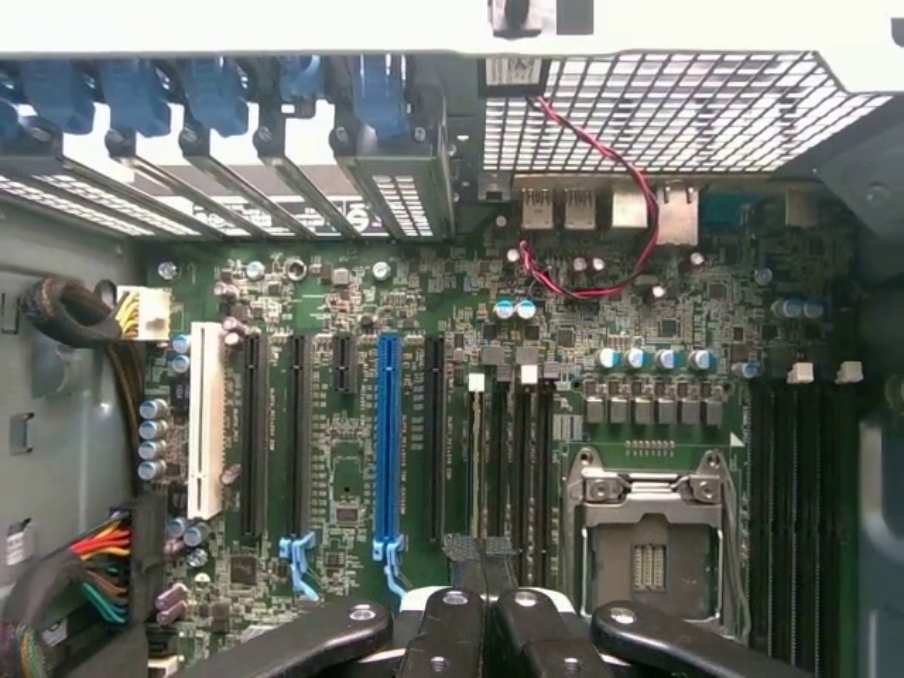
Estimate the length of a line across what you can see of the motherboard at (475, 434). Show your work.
Real span ≈ 27.3 cm
Opposite edges: (156, 446), (750, 424)
Apparent span = √((750 - 156)² + (446 - 424)²) = 594 px
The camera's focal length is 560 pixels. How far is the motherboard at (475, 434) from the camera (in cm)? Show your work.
Depth = focal length · real span / apparent span = 560 · 27.3 / 594 = 25.7 cm
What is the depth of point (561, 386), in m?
0.253
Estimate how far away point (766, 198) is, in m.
0.239
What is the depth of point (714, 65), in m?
0.136
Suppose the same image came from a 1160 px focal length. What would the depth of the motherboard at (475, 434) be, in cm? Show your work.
Depth = focal length · real span / apparent span = 1160 · 27.3 / 594 = 53.3 cm
